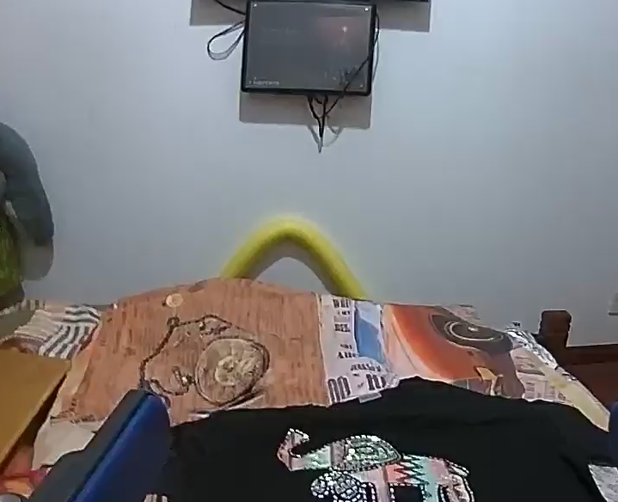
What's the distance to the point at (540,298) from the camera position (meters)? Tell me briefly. The point at (540,298) is at a depth of 1.800 m.
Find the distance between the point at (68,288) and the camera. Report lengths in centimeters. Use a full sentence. The distance between the lens and the point at (68,288) is 180.6 cm.
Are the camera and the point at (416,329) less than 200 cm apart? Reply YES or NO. YES.
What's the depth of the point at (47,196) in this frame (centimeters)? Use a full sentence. In camera coordinates, the point at (47,196) has a depth of 171.5 cm.
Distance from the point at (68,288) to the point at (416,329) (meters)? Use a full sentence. A straight line from the point at (416,329) to the point at (68,288) would be 1.392 m long.
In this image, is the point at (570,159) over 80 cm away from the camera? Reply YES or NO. YES.
